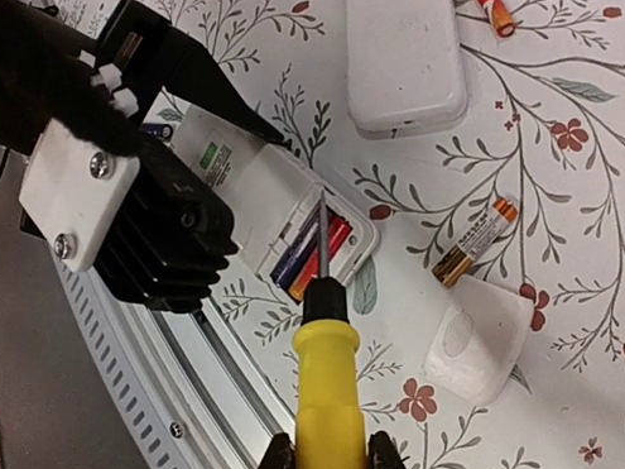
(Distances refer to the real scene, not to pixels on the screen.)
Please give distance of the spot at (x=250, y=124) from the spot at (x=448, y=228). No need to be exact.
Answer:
Approx. 98 mm
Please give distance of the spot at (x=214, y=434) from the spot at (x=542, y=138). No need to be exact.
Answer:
Approx. 230 mm
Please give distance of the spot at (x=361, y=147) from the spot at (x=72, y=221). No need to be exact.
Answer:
Approx. 137 mm
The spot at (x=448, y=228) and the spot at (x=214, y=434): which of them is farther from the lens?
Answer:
The spot at (x=214, y=434)
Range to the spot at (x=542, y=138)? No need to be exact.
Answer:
Approx. 160 mm
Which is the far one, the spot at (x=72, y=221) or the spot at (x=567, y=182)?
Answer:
The spot at (x=567, y=182)
